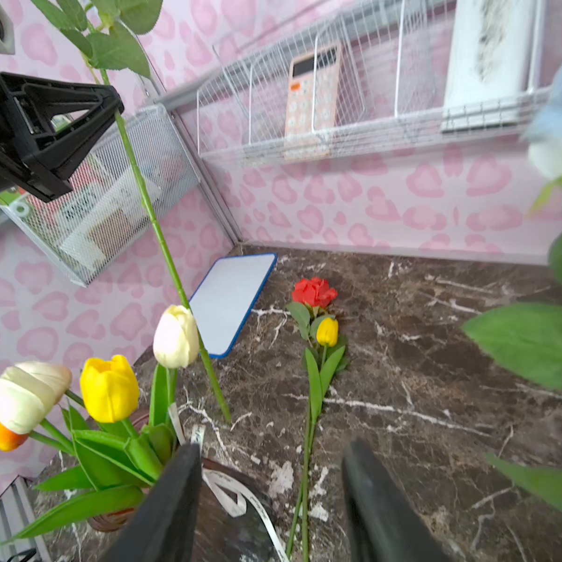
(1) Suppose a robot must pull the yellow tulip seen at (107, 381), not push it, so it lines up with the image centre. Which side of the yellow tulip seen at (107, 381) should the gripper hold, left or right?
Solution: right
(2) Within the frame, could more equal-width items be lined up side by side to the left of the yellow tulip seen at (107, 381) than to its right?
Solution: no
